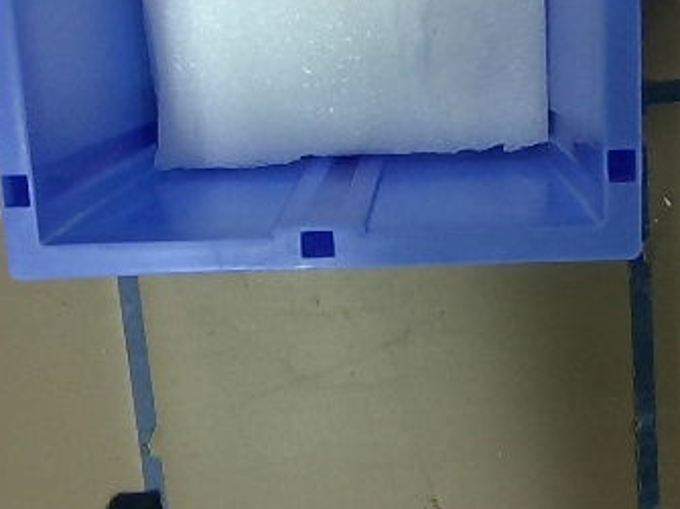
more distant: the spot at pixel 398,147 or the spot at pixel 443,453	spot at pixel 443,453
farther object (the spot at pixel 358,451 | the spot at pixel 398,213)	spot at pixel 358,451
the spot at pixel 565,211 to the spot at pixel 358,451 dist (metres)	0.20
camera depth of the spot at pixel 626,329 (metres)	0.44
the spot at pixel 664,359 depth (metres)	0.44
